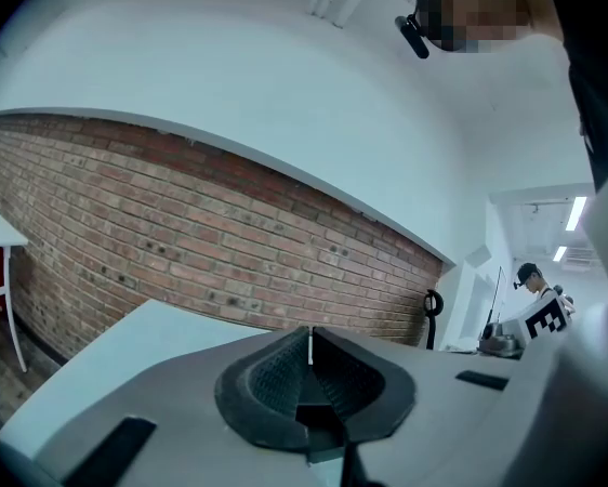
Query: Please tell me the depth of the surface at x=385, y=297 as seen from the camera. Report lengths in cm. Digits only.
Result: 92.4
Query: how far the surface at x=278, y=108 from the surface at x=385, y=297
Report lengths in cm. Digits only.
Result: 113.0
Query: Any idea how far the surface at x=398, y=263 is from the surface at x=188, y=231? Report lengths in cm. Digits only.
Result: 114.5
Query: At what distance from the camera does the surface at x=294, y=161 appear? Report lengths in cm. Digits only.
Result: 56.9
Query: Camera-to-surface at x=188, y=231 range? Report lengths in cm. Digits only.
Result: 56.9
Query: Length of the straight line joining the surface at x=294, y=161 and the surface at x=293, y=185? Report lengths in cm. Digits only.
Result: 14.7
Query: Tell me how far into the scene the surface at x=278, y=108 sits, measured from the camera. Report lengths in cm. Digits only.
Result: 53.7
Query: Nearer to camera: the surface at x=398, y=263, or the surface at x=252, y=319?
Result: surface at x=252, y=319
